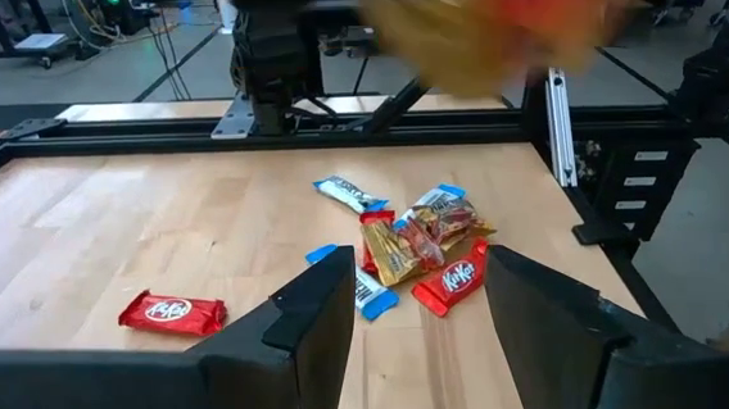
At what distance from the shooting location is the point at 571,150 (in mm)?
492

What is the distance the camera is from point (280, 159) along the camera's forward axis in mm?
562

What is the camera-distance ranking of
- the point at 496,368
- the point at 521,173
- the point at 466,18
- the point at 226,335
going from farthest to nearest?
the point at 521,173 → the point at 496,368 → the point at 466,18 → the point at 226,335

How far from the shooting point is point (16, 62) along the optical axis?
3.836 m

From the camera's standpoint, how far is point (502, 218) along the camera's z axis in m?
0.440

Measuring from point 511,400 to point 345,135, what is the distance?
39.2cm

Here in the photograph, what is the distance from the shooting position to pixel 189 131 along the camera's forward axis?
0.610m

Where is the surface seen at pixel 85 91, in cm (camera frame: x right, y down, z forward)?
(-212.5, -86.2, 321.9)

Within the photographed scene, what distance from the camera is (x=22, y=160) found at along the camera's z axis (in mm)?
584

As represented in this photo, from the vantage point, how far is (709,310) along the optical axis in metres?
1.271

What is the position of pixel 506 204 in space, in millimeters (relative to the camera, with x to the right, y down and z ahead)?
(160, 0, 461)

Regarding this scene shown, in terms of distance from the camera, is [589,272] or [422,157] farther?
[422,157]

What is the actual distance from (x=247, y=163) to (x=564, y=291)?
1.712 ft

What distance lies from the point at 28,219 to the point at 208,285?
0.844 feet

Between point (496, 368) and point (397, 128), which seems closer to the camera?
point (496, 368)

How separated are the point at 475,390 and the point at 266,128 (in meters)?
0.421

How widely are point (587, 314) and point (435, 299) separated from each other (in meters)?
0.291

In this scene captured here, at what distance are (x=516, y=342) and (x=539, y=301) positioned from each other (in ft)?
0.053

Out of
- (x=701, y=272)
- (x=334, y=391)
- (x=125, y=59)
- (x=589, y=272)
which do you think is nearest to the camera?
(x=334, y=391)

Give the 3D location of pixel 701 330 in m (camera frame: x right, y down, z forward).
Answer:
(1.028, 0.384, 1.218)

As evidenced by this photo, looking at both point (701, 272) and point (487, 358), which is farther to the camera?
point (701, 272)

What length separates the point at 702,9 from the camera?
3.812m

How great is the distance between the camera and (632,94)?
8.945 ft
